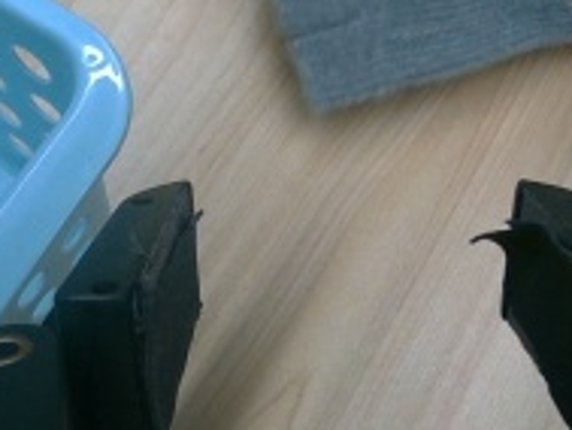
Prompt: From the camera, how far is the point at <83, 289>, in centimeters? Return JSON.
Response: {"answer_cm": 7.8}

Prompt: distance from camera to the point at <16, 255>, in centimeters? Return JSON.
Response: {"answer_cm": 9.8}

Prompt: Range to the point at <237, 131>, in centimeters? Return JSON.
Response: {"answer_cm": 20.2}

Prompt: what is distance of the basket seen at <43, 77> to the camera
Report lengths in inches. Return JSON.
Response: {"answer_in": 5.0}

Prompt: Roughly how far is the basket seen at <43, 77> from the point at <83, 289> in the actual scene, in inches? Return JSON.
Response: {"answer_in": 2.5}

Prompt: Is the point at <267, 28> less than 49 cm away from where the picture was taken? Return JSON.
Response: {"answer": true}

